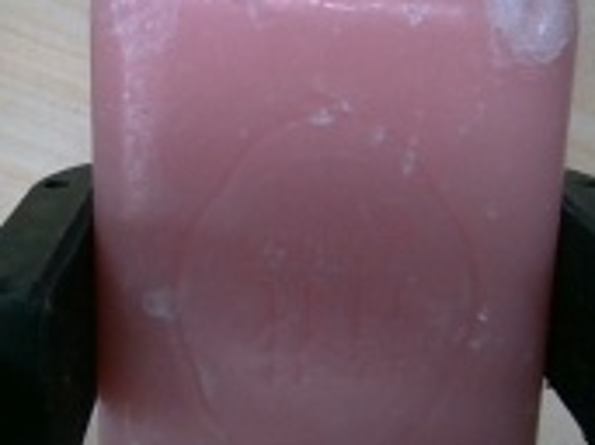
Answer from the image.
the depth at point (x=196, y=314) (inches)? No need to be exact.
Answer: 3
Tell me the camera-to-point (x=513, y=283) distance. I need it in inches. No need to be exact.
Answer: 3
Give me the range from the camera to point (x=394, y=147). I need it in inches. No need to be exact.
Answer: 3
